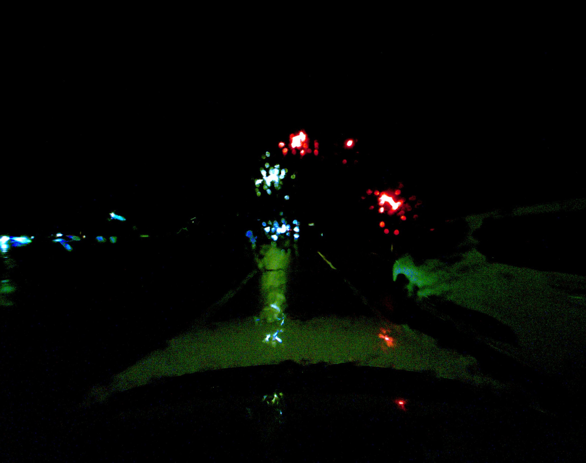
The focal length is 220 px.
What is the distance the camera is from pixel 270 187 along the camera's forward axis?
3150 centimetres

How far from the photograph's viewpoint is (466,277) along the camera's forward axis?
8.60 ft

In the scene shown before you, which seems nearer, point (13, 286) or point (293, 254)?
point (13, 286)

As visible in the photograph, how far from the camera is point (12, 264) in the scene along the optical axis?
3.52 m

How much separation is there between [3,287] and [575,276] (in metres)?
6.95

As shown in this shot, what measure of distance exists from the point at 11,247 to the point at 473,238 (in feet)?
22.1

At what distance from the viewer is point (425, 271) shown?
3.46m

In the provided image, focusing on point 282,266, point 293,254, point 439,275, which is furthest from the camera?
point 293,254

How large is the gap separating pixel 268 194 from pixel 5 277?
29.0 m

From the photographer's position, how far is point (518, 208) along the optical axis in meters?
2.19

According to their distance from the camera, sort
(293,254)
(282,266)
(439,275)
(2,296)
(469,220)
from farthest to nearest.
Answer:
(293,254), (282,266), (2,296), (439,275), (469,220)

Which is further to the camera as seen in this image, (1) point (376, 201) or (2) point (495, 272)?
(1) point (376, 201)

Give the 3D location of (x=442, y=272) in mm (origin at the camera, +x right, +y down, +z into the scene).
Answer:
(2034, 588, 3060)

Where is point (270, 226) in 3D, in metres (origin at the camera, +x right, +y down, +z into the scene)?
(-3.89, -0.51, 32.01)

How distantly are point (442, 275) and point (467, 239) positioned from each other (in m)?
0.64

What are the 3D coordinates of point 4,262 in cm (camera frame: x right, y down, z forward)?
(-464, 50, 348)

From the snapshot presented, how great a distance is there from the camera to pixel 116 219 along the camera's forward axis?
3809cm

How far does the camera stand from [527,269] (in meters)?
1.98

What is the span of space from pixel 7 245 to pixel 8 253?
6.6 inches

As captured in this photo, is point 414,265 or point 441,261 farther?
point 414,265

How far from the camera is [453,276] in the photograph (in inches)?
112

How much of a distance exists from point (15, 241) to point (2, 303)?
1.00 meters

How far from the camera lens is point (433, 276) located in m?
3.25
